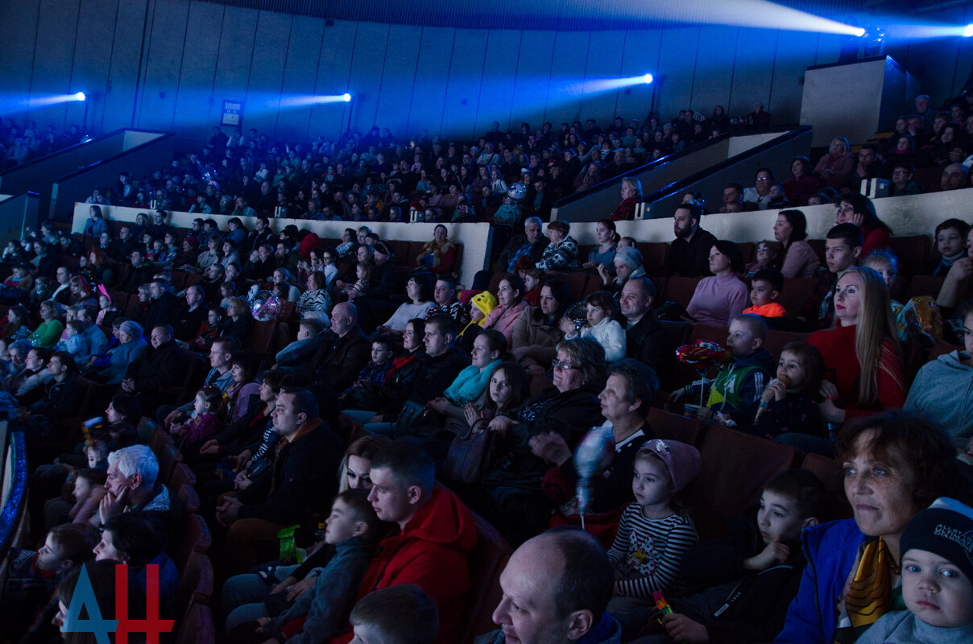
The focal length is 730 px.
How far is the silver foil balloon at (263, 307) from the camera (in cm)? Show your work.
Opposite edges: (264, 289), (264, 321)
Actual size ≈ 27.3 cm
Apparent size = 321 − 289 = 32 px
Distance from the camera = focal length × actual size ÷ apparent size = 730 × 27.3 ÷ 32 = 622.8 cm
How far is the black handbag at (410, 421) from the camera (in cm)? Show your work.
Opposite edges: (394, 433), (432, 433)
Actual size ≈ 18.0 cm
Apparent size = 432 − 394 = 38 px
Distance from the camera = focal length × actual size ÷ apparent size = 730 × 18.0 ÷ 38 = 345.8 cm
